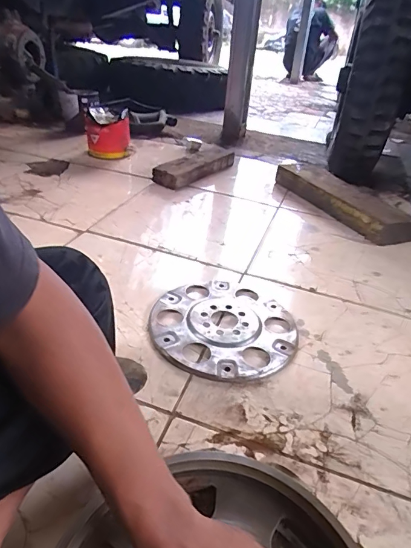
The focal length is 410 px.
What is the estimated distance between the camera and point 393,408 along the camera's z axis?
62.9cm

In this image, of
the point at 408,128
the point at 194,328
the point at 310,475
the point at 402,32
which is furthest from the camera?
the point at 408,128

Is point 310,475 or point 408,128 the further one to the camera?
point 408,128

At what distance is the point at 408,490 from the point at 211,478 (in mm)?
256

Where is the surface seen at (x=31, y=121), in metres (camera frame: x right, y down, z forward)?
(-0.770, -0.673, 1.790)

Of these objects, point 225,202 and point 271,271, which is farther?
point 225,202

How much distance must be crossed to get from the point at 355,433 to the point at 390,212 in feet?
2.303

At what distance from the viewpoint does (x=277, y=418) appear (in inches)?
23.47

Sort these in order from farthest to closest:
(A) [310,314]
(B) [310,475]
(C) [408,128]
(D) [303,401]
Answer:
1. (C) [408,128]
2. (A) [310,314]
3. (D) [303,401]
4. (B) [310,475]

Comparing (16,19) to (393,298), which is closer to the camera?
(393,298)

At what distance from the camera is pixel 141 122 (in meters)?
1.756

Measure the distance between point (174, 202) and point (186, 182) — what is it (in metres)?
0.107

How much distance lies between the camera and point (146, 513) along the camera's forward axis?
13.66 inches

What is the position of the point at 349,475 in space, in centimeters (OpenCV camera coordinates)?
(18.6, 26.1, 53.2)

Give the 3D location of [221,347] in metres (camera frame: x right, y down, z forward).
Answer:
(0.027, 0.124, 0.697)

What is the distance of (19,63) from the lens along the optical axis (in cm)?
120.7

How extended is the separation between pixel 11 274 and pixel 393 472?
52.5cm

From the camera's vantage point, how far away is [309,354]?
2.366 feet

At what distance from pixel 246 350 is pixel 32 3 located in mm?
1512

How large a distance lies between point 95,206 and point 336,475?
2.958 ft

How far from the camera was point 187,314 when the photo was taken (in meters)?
0.764

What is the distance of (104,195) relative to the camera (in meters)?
1.225

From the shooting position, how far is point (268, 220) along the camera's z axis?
1.238 m
